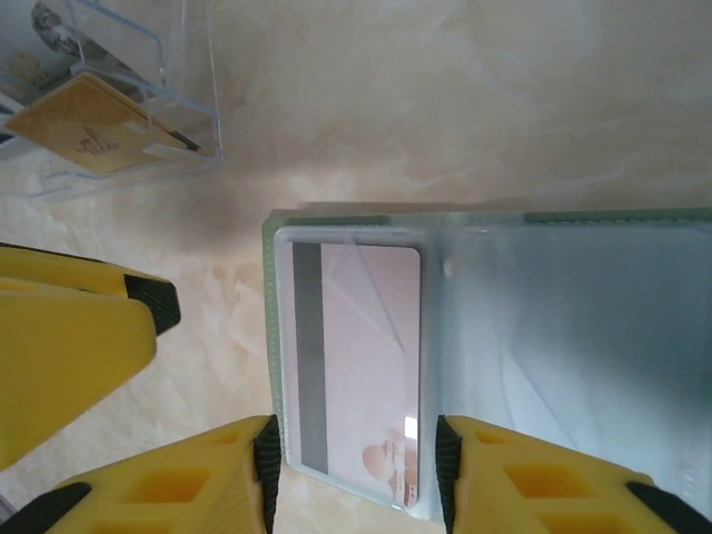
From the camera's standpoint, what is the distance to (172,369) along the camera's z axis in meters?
0.240

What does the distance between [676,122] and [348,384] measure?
0.394ft

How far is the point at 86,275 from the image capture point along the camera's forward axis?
0.137 m

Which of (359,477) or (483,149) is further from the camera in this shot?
(359,477)

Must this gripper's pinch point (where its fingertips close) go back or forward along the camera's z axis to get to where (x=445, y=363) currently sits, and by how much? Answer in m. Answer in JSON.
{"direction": "forward", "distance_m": 0.039}

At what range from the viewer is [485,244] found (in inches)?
4.89

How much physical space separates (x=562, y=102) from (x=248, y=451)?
4.33 inches

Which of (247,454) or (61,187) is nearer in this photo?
(247,454)

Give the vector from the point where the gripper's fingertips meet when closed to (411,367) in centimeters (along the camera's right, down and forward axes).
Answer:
(1.7, -0.5, 4.7)

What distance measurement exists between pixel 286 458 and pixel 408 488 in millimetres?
57

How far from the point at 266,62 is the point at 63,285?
108mm

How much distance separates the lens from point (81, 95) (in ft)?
0.547

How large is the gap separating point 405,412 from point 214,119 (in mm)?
146

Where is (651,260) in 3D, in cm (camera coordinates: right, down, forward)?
(6.9, -0.3, 10.2)

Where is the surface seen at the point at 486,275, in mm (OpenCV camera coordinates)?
(37, 1, 123)

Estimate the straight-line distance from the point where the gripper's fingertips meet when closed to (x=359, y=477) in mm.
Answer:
77

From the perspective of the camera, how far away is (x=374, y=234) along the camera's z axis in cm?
14.2

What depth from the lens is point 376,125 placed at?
0.476ft

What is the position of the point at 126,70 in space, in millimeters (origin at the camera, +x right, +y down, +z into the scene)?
(-89, -78, 168)

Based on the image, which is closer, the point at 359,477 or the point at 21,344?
the point at 21,344

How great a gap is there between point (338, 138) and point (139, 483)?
122mm

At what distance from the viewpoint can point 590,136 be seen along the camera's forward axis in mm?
110

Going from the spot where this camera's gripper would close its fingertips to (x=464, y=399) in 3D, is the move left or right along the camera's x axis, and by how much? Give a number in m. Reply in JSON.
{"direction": "right", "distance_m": 0.032}

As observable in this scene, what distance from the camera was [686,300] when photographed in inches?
3.88

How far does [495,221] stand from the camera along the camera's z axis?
0.126m

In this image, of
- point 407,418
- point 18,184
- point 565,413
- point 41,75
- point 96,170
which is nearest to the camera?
point 565,413

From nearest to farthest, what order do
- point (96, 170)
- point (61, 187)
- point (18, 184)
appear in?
point (96, 170)
point (61, 187)
point (18, 184)
